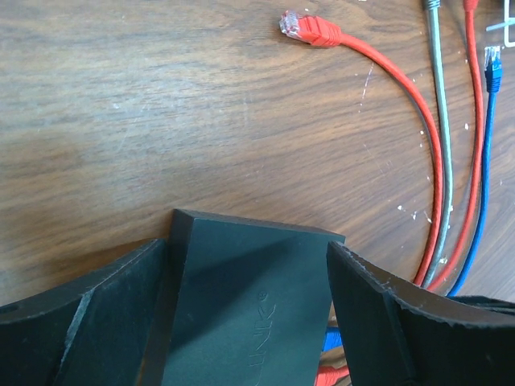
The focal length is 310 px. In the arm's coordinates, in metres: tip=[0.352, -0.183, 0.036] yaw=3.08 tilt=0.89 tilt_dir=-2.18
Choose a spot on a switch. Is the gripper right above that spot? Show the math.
Switch: pixel (241, 305)
Where the gripper would land: (245, 247)
Gap right in the image ≈ -0.003 m
Gap up in the image ≈ -0.028 m
Image right, in the arm's axes = (cos(yaw), sin(yaw)) = (cos(3.08), sin(3.08)) = (-0.998, 0.062)
Image up, in the arm's axes = (-sin(yaw), cos(yaw)) = (-0.062, -0.998)
Move = gap right * image right + gap up * image up = -0.003 * (-0.998, 0.062) + (-0.028) * (-0.062, -0.998) = (0.005, 0.028) m
New position = tip + move = (0.352, -0.183) + (0.005, 0.028) = (0.357, -0.155) m
Length of the move = sqrt(0.005^2 + 0.028^2) = 0.028 m
Lined up (within 0.02 m)? 0.028 >= 0.02, so no
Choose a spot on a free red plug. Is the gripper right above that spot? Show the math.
Free red plug: pixel (310, 28)
Where the gripper would land: (245, 247)
Gap right in the image ≈ 0.051 m
Gap up in the image ≈ 0.114 m
Image right, in the arm's axes = (cos(yaw), sin(yaw)) = (cos(3.08), sin(3.08)) = (-0.998, 0.062)
Image up, in the arm's axes = (-sin(yaw), cos(yaw)) = (-0.062, -0.998)
Move = gap right * image right + gap up * image up = 0.051 * (-0.998, 0.062) + 0.114 * (-0.062, -0.998) = (-0.058, -0.111) m
New position = tip + move = (0.352, -0.183) + (-0.058, -0.111) = (0.294, -0.294) m
Length of the move = sqrt((-0.058)^2 + (-0.111)^2) = 0.125 m
Lined up (within 0.02 m)? 0.125 >= 0.02, so no
